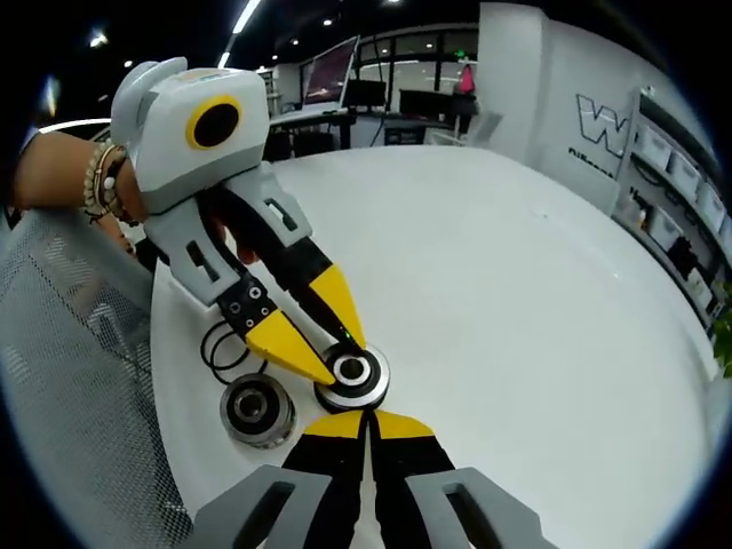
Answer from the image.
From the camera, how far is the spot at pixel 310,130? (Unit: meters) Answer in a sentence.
The depth is 2.10m.

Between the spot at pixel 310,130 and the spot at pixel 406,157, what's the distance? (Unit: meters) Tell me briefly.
Estimated: 2.21m.

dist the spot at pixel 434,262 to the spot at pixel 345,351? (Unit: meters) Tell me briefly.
About 0.14m.

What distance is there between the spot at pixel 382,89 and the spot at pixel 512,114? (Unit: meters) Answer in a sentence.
My estimate is 1.47m.

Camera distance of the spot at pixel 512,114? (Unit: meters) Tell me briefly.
About 1.35m.

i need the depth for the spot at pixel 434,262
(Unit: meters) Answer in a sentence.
The spot at pixel 434,262 sits about 0.23m away.

